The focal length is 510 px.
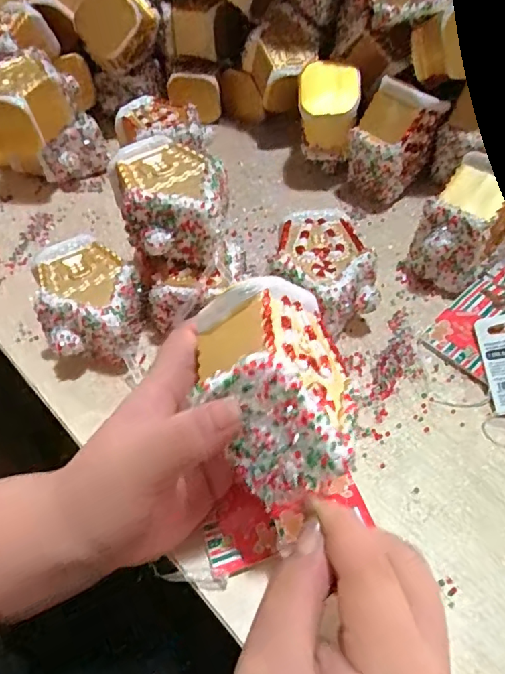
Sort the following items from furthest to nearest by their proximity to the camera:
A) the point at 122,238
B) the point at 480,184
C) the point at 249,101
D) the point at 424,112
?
the point at 249,101
the point at 122,238
the point at 424,112
the point at 480,184

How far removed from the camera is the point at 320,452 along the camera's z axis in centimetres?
18.7

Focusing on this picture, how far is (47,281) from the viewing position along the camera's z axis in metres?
0.32

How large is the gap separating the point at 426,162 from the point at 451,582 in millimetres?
321

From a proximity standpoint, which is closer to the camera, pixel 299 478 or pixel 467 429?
pixel 299 478

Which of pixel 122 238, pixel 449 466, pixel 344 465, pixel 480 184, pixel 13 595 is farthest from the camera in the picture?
pixel 122 238

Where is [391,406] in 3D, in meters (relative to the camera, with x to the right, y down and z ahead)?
(0.081, 0.041, 0.301)

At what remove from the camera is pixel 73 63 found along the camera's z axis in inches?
18.83

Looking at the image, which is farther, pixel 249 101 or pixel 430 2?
pixel 249 101

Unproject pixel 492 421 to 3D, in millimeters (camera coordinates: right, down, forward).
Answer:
(137, 48, 293)

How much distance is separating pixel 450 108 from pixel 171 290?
0.857 ft

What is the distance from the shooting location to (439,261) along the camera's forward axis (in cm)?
34.8

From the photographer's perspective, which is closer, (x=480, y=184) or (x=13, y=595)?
(x=13, y=595)

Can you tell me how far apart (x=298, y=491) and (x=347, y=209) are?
281 millimetres

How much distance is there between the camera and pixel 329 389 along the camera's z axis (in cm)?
20.8

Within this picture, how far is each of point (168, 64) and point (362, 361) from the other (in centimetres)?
36.7

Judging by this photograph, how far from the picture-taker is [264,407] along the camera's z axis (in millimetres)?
190

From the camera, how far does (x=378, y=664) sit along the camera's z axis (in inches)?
6.20

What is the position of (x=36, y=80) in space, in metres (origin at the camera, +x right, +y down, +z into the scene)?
(-0.165, -0.196, 0.392)

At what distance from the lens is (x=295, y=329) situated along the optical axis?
0.21 metres

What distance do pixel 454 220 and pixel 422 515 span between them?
0.597ft

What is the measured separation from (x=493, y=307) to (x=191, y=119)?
0.28m

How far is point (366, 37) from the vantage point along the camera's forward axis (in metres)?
0.40
